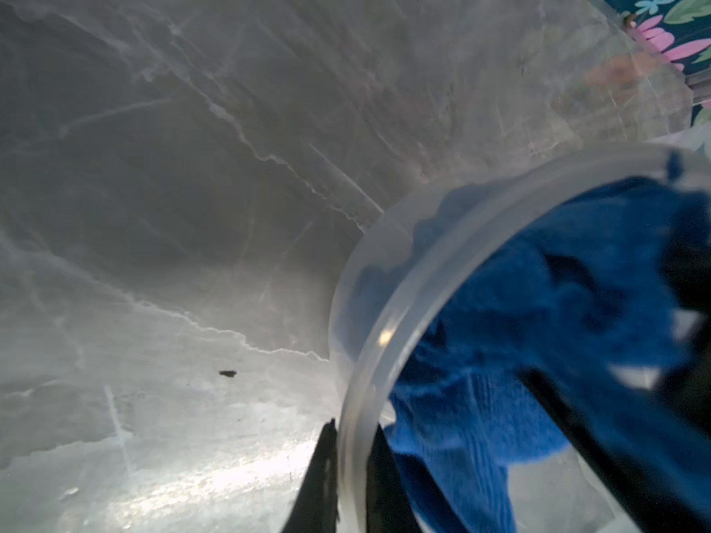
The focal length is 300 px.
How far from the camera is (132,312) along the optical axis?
0.126m

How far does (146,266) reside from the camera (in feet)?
0.418

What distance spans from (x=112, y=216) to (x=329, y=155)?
0.333 feet

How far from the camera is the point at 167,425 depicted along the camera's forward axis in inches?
5.28

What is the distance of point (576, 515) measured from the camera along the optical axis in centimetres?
31.7

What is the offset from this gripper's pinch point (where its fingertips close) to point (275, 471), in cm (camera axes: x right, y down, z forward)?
(-4.4, 5.1, 6.4)

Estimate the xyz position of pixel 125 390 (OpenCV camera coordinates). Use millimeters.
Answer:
(-97, 49, 126)

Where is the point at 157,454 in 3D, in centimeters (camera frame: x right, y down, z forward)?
(-8.8, 7.9, 13.3)

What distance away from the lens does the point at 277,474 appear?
0.159 metres

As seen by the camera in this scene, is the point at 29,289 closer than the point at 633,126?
Yes

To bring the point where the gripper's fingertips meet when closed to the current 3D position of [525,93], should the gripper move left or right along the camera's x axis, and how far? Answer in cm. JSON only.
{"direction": "right", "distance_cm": 13.7}

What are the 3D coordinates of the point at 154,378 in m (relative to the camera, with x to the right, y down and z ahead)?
(-0.088, 0.046, 0.131)

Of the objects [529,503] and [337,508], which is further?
[529,503]

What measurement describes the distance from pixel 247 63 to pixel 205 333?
0.121 metres

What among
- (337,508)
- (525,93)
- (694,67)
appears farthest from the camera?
(694,67)

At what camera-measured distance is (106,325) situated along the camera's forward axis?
0.400ft

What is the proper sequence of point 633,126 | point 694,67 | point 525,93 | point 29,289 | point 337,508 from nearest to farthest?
point 337,508 → point 29,289 → point 525,93 → point 633,126 → point 694,67

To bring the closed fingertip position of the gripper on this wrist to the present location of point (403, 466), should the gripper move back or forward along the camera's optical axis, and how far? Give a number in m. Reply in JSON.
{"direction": "forward", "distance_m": 0.028}

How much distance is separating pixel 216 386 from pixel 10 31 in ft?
0.482

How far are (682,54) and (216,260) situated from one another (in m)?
0.622

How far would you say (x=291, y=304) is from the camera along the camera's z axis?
0.158m

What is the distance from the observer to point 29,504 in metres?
0.114

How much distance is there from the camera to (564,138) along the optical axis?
0.268 meters

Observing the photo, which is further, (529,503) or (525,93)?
(529,503)

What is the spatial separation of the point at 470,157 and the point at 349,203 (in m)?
0.105

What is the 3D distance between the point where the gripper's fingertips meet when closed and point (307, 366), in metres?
0.074

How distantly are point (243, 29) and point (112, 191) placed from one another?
0.091 metres
